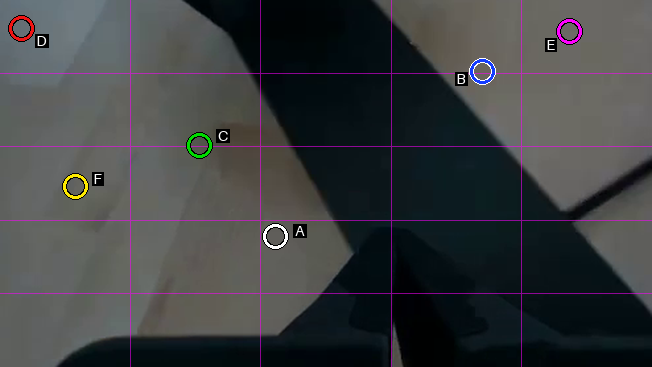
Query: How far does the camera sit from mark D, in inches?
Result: 12.8 in
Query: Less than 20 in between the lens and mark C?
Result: yes
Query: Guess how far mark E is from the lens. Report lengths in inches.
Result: 7.2 in
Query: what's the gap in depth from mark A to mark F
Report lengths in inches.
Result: 2.1 in
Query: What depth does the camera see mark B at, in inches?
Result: 7.4 in
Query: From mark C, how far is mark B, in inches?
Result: 5.7 in
